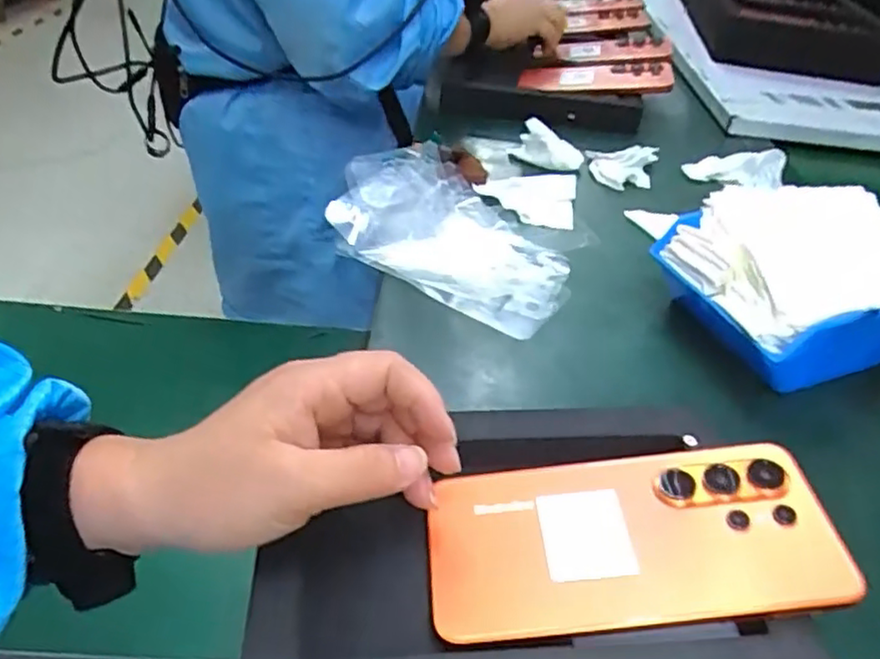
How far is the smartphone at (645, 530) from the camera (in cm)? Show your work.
Edge pixels: (428, 573), (838, 530)
Actual size parallel to the image plane ≈ 17.6 cm
Size in pixels = √((838 − 428)² + (573 − 530)²) = 412 px
Focal length ≈ 650 px
Depth = focal length × actual size ÷ size in pixels = 650 × 17.6 ÷ 412 = 27.8 cm
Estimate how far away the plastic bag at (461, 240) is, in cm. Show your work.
Edge pixels: (345, 178), (568, 291)
Actual size parallel to the image plane ≈ 18.7 cm
Size in pixels = √((568 − 345)² + (291 − 178)²) = 250 px
Depth = focal length × actual size ÷ size in pixels = 650 × 18.7 ÷ 250 = 48.6 cm
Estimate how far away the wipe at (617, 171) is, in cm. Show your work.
Edge pixels: (588, 165), (658, 159)
Actual size parallel to the image plane ≈ 6.6 cm
Size in pixels = √((658 − 588)² + (165 − 159)²) = 70 px
Depth = focal length × actual size ÷ size in pixels = 650 × 6.6 ÷ 70 = 61.3 cm
